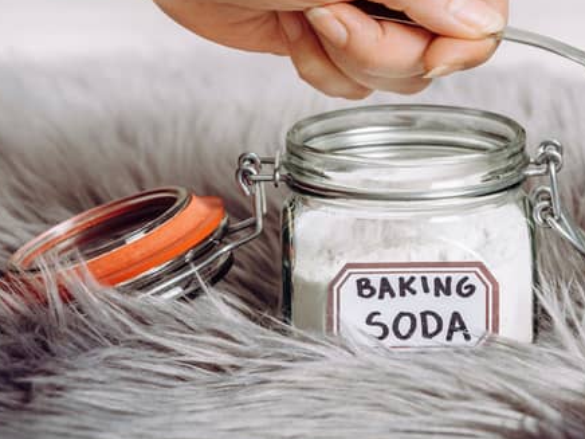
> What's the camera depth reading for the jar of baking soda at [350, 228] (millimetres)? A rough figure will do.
Roughly 658 mm
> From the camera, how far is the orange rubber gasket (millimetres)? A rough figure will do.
Roughly 678 mm
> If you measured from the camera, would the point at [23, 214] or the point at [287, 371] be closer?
The point at [287, 371]
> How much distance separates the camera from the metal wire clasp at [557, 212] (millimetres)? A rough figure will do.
Roughly 694 mm
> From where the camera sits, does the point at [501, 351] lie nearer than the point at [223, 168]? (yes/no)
Yes
